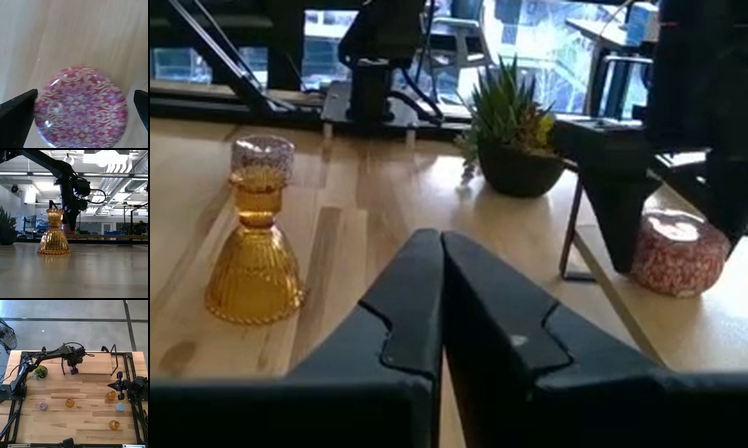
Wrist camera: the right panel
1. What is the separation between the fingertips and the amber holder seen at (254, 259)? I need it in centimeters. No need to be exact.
30
